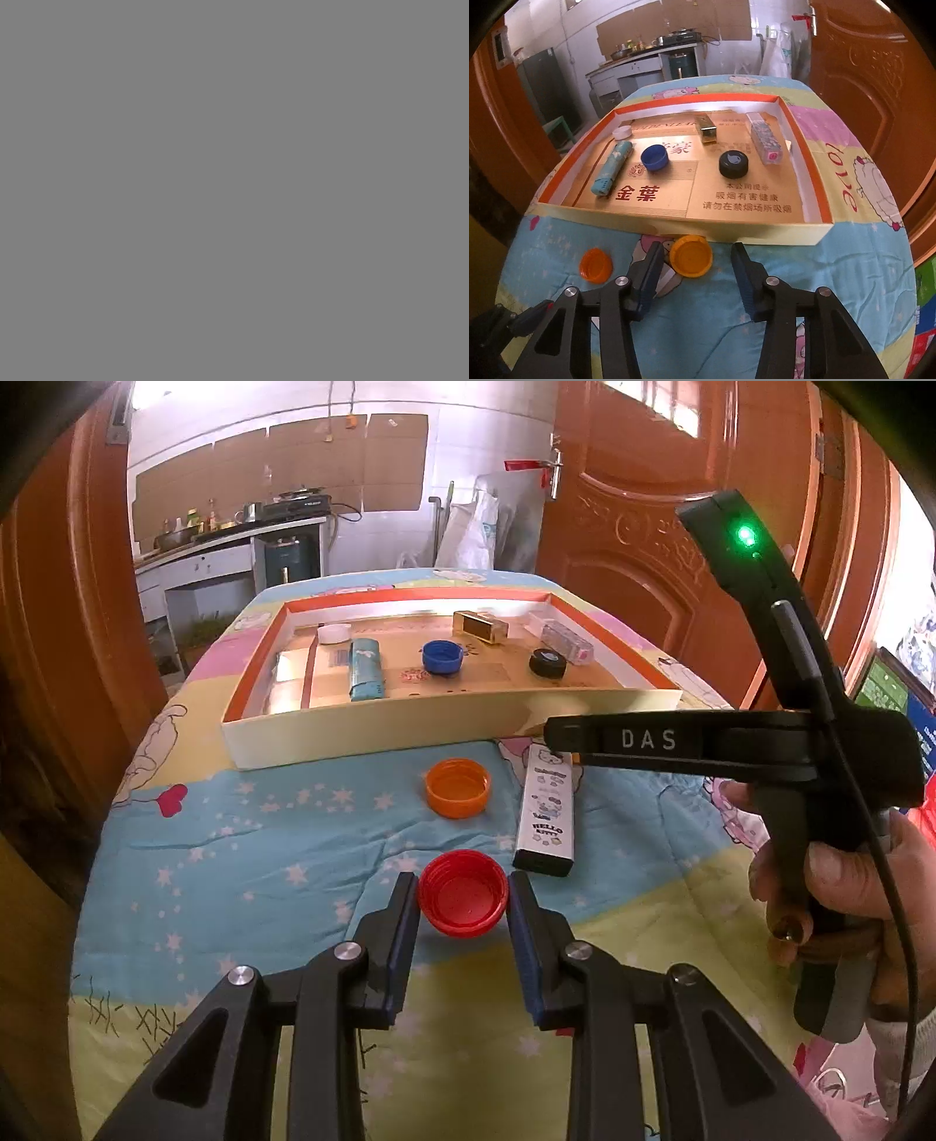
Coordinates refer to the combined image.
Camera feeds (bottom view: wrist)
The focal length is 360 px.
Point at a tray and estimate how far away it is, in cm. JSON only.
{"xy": [375, 738], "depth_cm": 18.6}
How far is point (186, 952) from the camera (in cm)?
10.0
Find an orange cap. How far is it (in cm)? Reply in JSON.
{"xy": [458, 787], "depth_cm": 17.3}
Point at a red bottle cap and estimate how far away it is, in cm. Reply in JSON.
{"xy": [464, 902], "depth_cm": 11.5}
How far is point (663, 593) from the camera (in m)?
0.589
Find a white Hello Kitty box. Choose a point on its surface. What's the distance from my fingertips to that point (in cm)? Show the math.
Where the fingertips would meet: at (464, 883), depth ~ 13.1 cm
White Hello Kitty box: at (548, 814), depth ~ 15.9 cm
Ahead = object depth - fingertip depth = 15.9 - 13.1 = 2.8 cm
Right of the fingertips ~ 3.7 cm
Down from the fingertips ~ -2.4 cm
Straight-line distance = sqrt(ahead**2 + right**2 + down**2) = sqrt(2.8**2 + 3.7**2 + (-2.4)**2) = 5.2 cm
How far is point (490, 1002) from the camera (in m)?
0.109
